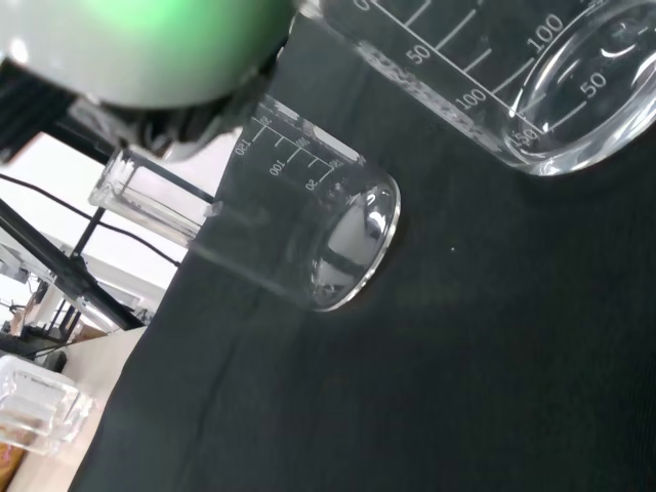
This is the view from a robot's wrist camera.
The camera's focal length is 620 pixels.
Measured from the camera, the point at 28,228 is 640 mm away.
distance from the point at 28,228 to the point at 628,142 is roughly 616 mm
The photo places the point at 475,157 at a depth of 211 mm.
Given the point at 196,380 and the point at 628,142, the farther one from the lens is the point at 196,380.
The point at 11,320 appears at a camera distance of 3594 mm.
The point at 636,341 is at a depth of 125 mm.
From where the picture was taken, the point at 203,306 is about 409 mm away.
